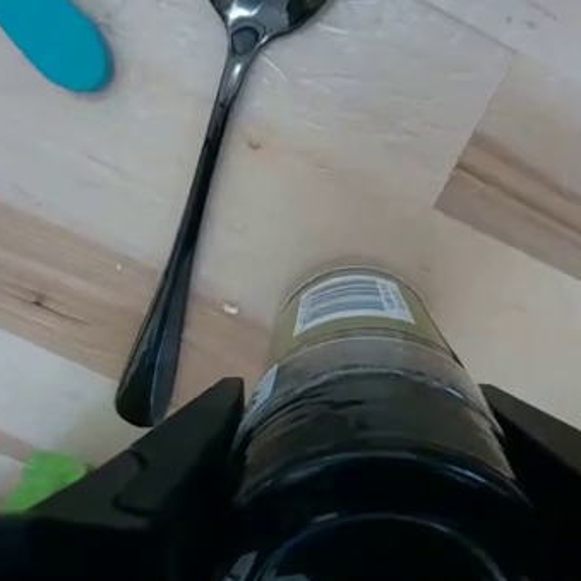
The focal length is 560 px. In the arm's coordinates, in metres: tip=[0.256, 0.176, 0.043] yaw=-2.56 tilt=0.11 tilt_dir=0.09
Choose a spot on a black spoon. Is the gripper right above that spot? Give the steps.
Black spoon: at (194, 204)
Going straight down, the gripper lands at: (361, 406)
Error right in the image ≈ -0.047 m
Error up in the image ≈ 0.032 m
Image right, in the arm's axes = (cos(yaw), sin(yaw)) = (cos(-2.56), sin(-2.56)) = (-0.836, -0.549)
Image up, in the arm's axes = (-sin(yaw), cos(yaw)) = (0.549, -0.836)
Move = error right · image right + error up · image up = -0.047 · (-0.836, -0.549) + 0.032 · (0.549, -0.836) = (0.057, -0.001) m
Goal = tip + move = (0.256, 0.176) + (0.057, -0.001) = (0.313, 0.175) m
Distance to move = √(0.057² + (-0.001)²) = 0.057 m
Lined up (within 0.02 m)? 0.057 ≥ 0.02, so no
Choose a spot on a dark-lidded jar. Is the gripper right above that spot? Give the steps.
Dark-lidded jar: at (362, 386)
Going straight down, the gripper lands at: (361, 406)
Error right in the image ≈ 0.000 m
Error up in the image ≈ 0.018 m
Image right, in the arm's axes = (cos(yaw), sin(yaw)) = (cos(-2.56), sin(-2.56)) = (-0.836, -0.549)
Image up, in the arm's axes = (-sin(yaw), cos(yaw)) = (0.549, -0.836)
Move = error right · image right + error up · image up = 0.000 · (-0.836, -0.549) + 0.018 · (0.549, -0.836) = (0.010, -0.015) m
Goal = tip + move = (0.256, 0.176) + (0.010, -0.015) = (0.266, 0.161) m
Distance to move = √(0.010² + (-0.015)²) = 0.018 m
Lined up (within 0.02 m)? 0.018 < 0.02, so yes
